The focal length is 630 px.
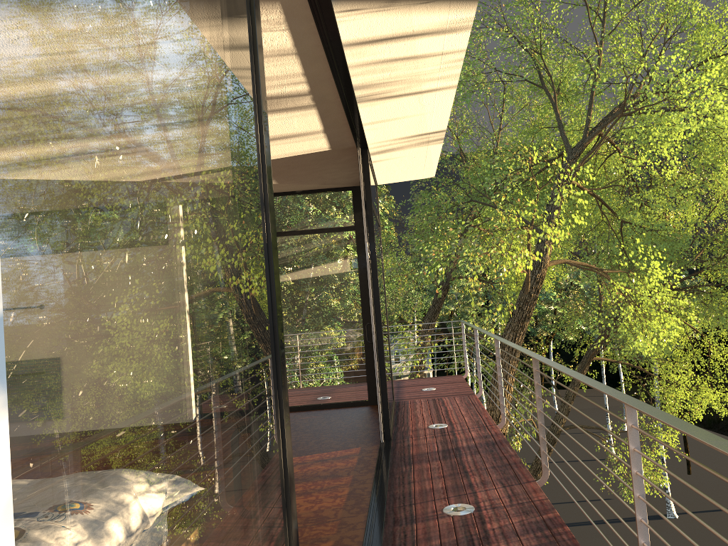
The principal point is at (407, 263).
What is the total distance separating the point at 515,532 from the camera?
3076 mm

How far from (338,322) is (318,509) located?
3.52 metres

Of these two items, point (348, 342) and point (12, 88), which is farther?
point (348, 342)

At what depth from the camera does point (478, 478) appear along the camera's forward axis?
157 inches

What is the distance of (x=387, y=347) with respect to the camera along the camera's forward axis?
627cm

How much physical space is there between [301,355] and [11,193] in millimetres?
6880

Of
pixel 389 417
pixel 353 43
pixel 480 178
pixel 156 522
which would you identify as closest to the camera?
pixel 156 522

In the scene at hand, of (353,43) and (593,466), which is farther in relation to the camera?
(593,466)

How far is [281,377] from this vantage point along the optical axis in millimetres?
1045

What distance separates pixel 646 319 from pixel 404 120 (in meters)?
7.80

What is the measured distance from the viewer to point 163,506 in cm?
54

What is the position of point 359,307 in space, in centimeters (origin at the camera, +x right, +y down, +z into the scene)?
(-55, 50, 712)

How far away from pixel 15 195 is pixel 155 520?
0.98 ft

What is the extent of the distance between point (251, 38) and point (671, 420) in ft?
5.24

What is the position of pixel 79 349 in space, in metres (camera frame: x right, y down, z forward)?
(-0.22, 0.06, 0.43)

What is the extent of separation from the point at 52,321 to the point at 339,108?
3.95 meters

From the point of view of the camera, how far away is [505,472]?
408cm

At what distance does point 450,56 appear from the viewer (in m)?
3.78

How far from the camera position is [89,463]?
1.40 feet

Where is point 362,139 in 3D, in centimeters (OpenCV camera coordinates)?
(-37, -100, 508)

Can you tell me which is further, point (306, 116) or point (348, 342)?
point (348, 342)

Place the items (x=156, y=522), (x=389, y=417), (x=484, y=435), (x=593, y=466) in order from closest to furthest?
1. (x=156, y=522)
2. (x=484, y=435)
3. (x=389, y=417)
4. (x=593, y=466)

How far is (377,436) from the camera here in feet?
18.0
